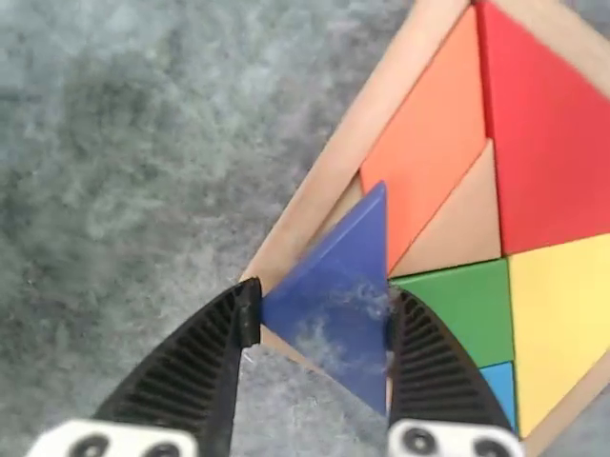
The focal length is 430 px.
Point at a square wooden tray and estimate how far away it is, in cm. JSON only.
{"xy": [324, 181], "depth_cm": 12.7}
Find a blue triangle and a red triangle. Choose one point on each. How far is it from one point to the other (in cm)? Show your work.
Blue triangle: pixel (337, 268), depth ≈ 11.3 cm
Red triangle: pixel (554, 144), depth ≈ 12.2 cm
Difference across the image ≈ 7.0 cm
Depth difference = 12.2 − 11.3 = 0.9 cm
Straight-line distance = √(difference across the image² + depth difference²) = √(7.0² + 0.9²) = 7.1 cm
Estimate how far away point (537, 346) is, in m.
0.139
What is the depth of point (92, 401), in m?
0.149
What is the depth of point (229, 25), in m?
0.119
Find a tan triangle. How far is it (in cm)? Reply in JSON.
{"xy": [457, 228], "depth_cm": 12.8}
